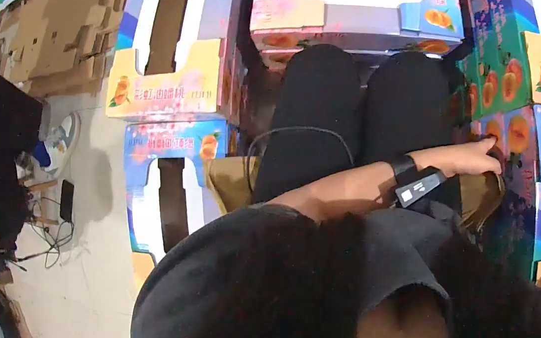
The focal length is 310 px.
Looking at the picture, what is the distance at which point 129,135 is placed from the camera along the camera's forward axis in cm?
61.7

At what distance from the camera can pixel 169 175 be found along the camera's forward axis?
2.004 ft

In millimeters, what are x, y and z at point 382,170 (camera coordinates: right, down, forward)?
(159, 4, 414)

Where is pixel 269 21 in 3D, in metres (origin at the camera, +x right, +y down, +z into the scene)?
(-0.015, -0.253, 0.491)

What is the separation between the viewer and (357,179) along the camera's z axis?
0.40 m

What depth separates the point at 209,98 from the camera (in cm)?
50.1

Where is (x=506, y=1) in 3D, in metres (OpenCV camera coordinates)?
(0.404, -0.308, 0.363)

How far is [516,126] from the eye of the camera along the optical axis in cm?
38.8

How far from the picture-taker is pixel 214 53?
50.3 cm

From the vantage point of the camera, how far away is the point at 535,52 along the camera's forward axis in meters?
0.33

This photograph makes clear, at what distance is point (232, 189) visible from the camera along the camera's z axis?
0.53 m

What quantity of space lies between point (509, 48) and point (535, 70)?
8.0 centimetres

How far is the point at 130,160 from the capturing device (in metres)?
0.61
